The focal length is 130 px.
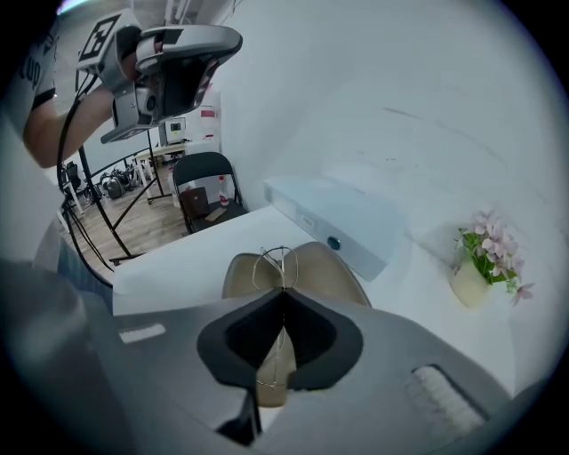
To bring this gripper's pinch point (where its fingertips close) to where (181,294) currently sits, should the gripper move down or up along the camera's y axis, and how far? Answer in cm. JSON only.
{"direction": "down", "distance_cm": 4.1}

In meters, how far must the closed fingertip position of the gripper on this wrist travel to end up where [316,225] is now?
0.149

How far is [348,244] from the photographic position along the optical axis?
0.630 ft

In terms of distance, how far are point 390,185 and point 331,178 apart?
0.186m

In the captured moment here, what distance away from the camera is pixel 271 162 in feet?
2.075

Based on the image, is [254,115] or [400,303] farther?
[254,115]

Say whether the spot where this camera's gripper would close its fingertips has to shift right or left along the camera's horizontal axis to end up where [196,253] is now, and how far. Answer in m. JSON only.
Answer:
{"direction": "left", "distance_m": 0.137}

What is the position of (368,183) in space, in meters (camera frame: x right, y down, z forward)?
(0.244, -0.121, 0.346)

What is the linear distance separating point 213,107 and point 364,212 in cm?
133.6

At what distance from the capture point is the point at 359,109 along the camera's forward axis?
280 mm

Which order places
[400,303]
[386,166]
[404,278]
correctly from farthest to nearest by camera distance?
[386,166]
[404,278]
[400,303]

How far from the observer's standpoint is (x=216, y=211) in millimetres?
859

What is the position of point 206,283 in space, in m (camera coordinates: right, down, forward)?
(-0.108, 0.082, 0.162)

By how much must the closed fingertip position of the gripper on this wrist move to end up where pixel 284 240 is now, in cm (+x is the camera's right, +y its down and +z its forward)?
(0.7, -2.4, 14.0)

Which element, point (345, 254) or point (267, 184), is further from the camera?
point (267, 184)

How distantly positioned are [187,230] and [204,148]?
2.628 feet

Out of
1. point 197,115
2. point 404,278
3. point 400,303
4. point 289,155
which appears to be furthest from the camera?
point 197,115

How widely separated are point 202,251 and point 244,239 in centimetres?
7.6

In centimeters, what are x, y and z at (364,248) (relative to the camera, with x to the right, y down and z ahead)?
(11.2, 3.4, 17.3)

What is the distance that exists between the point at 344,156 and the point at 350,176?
0.065 meters

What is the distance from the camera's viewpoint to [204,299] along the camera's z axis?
0.146 m

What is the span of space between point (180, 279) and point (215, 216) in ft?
2.443

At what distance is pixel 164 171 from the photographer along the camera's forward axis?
219.6 centimetres

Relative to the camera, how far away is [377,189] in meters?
0.332

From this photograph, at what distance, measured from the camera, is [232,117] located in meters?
0.762

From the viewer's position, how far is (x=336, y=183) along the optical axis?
1.252 ft

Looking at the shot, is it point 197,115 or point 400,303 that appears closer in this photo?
point 400,303
